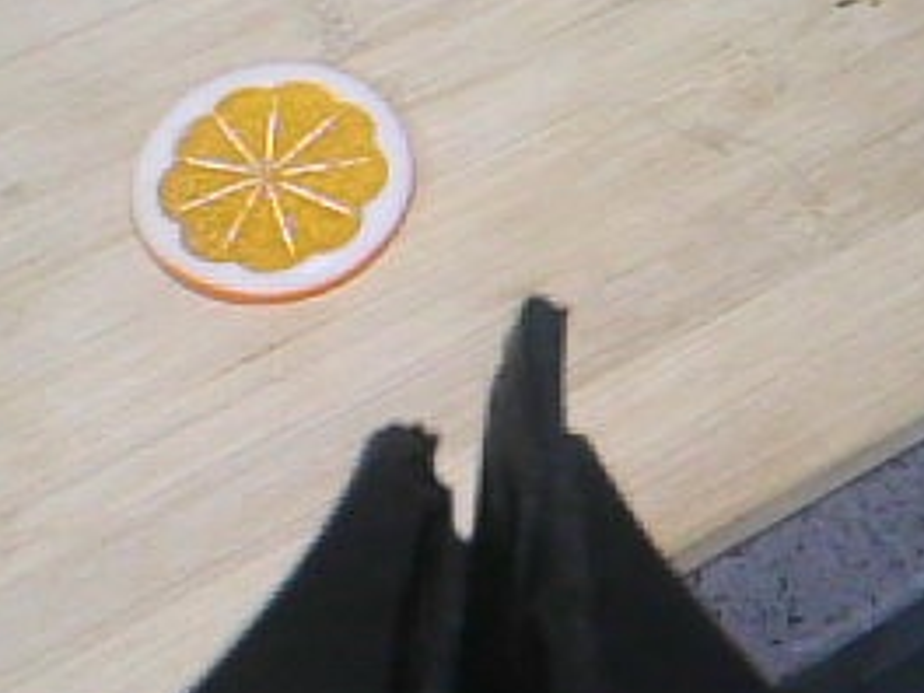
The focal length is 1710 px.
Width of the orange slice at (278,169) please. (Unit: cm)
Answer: 5.6
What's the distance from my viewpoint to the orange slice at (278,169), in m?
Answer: 0.351
